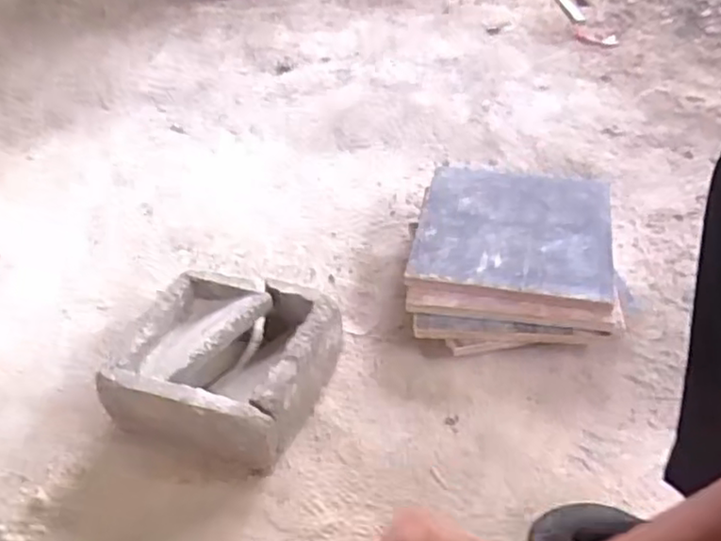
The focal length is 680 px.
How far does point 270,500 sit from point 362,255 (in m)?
0.395

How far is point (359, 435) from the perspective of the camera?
2.540 feet

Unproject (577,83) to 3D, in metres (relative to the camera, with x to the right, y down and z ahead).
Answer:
(0.439, -0.378, 1.384)

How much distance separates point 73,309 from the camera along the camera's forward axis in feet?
2.985

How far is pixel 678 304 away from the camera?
0.906 metres

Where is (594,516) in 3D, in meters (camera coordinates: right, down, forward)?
(0.233, 0.246, 0.676)

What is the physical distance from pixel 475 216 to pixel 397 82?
0.537 metres

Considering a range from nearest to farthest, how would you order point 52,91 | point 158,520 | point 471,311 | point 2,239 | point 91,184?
point 158,520 < point 471,311 < point 2,239 < point 91,184 < point 52,91

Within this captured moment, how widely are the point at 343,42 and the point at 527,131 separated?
51.9cm

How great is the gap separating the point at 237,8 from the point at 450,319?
1146mm

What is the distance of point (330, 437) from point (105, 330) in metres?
0.341

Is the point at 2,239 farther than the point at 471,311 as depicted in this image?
Yes

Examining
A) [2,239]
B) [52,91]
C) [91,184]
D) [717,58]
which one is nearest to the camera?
[2,239]

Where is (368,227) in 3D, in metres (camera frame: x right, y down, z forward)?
(0.013, -0.065, 1.040)

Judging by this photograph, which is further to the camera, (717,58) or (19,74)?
(717,58)

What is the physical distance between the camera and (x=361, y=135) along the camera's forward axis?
1.231 metres

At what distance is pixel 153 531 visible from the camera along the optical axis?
0.684m

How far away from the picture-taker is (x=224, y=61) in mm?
1438

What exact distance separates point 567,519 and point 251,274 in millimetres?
530

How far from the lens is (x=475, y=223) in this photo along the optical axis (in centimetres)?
91.0

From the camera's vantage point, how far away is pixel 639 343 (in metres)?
0.866

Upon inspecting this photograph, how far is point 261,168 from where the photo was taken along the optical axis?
1141mm

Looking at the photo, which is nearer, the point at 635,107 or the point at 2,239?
the point at 2,239
